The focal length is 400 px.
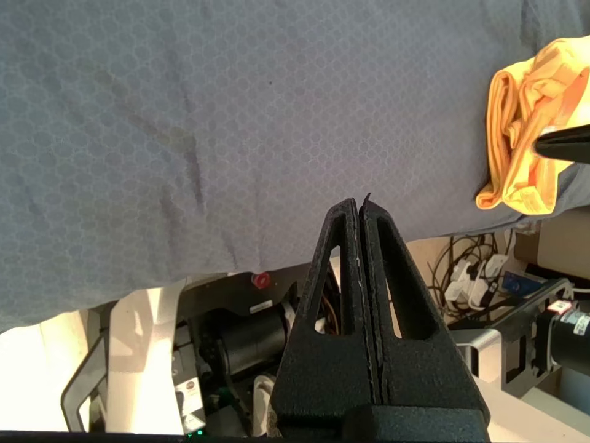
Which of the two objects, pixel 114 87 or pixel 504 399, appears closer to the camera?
pixel 114 87

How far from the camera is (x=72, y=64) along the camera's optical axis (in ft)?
0.57

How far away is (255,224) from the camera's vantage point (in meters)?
0.26

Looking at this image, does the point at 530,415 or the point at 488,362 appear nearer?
the point at 530,415

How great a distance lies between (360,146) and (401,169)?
0.05m

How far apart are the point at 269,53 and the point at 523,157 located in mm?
253

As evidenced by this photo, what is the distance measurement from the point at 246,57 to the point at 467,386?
197mm

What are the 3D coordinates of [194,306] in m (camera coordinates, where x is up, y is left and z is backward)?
(-0.120, 0.143, -0.579)

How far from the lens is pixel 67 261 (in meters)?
0.21

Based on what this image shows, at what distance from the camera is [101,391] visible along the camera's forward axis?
55.3 cm

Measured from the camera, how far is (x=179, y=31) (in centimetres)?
19.5

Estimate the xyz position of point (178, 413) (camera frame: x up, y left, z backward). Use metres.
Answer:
(-0.285, 0.173, -0.602)

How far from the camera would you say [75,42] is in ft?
0.57

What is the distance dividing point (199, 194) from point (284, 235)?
0.07 m

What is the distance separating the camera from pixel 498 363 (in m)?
0.48

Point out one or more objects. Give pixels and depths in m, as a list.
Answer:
- garment (518, 141): 0.343 m

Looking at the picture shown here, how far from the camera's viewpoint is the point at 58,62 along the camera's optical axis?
0.17 m

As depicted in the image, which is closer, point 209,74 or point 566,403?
point 209,74
